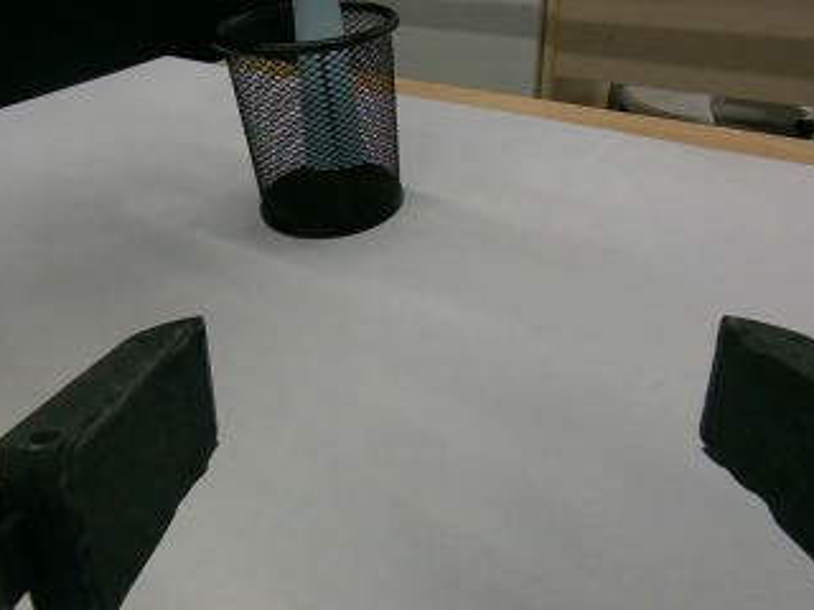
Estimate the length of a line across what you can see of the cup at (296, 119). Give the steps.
Physical size ≈ 7.5 cm
Edge pixels: (242, 121), (395, 117)
Size in the image = √((395 - 242)² + (121 - 117)²) = 153 px
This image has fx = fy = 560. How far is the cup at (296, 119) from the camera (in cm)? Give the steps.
Distance = focal length × physical size / size in the image = 560 × 7.5 / 153 = 27.5 cm
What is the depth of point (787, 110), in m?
1.735
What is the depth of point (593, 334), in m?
0.224
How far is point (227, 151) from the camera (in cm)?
39.6
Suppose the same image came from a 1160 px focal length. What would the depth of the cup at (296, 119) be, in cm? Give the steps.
Distance = focal length × physical size / size in the image = 1160 × 7.5 / 153 = 56.9 cm
